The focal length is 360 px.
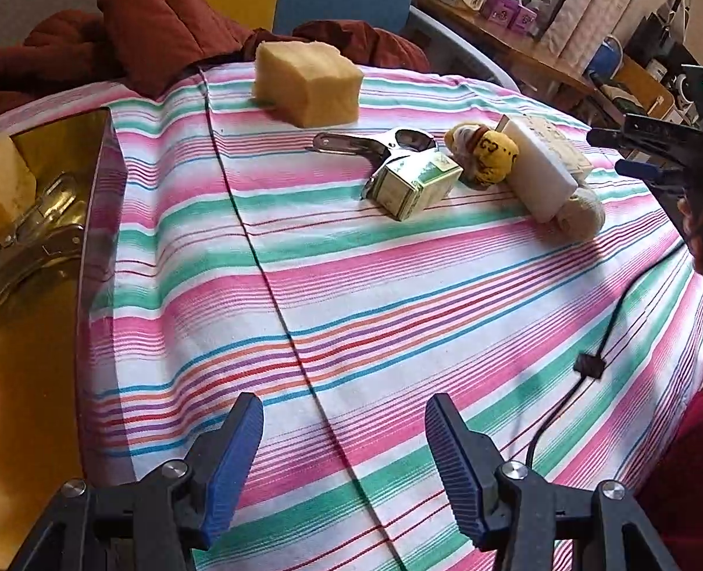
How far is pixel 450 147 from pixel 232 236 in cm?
22.4

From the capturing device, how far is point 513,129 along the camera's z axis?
30.1 centimetres

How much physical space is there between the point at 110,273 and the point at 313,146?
18.3 cm

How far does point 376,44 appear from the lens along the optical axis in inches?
17.32

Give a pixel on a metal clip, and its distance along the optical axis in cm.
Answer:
(375, 143), 27.6 cm

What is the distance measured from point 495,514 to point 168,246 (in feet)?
0.662

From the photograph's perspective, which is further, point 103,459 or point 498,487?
point 103,459

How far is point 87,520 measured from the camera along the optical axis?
0.050 metres

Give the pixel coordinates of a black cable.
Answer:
(584, 364)

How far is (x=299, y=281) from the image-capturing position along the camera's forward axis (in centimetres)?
19.6

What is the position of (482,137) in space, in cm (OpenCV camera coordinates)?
(11.6, -13.2, 28.3)

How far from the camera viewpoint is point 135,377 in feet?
0.481

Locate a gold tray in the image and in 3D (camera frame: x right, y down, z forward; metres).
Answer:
[61, 306], at (-0.165, 0.009, 0.155)

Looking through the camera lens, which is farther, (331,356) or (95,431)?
(331,356)

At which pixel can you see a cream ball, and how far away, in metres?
[581,210], 0.280 metres

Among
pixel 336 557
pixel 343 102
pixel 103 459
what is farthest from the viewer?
pixel 343 102

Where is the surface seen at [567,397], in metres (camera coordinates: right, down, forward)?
(0.147, 0.073, 0.201)

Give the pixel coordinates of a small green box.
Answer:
(413,184)

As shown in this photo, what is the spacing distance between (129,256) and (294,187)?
0.389 feet

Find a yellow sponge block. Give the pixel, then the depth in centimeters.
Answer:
(308, 82), 25.0 centimeters

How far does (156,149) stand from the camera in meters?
0.247

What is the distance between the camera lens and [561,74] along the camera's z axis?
2.792 feet

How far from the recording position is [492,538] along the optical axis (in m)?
0.060
